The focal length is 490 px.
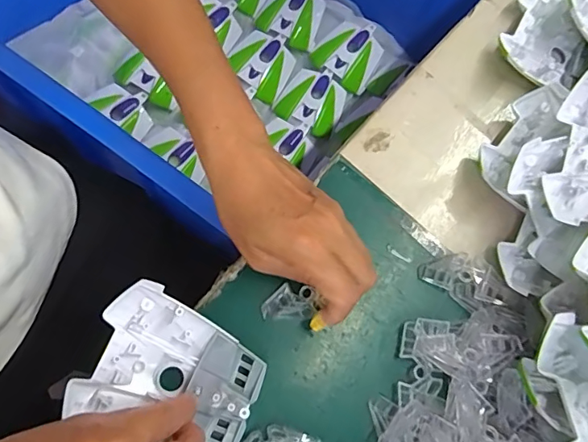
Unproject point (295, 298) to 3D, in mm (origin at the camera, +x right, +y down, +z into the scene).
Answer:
(1, 54, 343)

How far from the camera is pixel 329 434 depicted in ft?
1.092

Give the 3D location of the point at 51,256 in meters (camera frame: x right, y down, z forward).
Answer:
(-0.211, 0.030, 0.425)

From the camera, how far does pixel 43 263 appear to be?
0.418 meters

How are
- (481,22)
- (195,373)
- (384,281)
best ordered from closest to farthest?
(195,373) < (384,281) < (481,22)

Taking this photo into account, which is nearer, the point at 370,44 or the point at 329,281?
the point at 329,281

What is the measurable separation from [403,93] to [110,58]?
0.486 m

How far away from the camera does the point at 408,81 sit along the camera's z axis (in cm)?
40.8

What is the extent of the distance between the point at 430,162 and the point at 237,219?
0.174m

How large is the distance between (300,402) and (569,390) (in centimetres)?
16.8

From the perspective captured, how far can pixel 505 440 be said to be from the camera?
12.02 inches

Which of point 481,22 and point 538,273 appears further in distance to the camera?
point 481,22

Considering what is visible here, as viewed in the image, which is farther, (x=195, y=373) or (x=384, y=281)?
(x=384, y=281)

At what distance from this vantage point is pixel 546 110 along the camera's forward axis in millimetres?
391

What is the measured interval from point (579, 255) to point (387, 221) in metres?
0.131

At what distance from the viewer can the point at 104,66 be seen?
2.312ft

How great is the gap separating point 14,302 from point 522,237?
1.329ft

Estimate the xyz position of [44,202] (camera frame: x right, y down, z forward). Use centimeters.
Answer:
(-21.4, -1.6, 41.9)

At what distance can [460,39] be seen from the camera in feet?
1.392

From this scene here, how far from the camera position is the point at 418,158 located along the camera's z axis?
0.391 m

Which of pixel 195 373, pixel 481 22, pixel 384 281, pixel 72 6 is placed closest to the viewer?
pixel 195 373

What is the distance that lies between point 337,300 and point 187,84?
6.67 inches

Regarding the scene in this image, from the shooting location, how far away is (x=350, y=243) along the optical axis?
30.9 cm
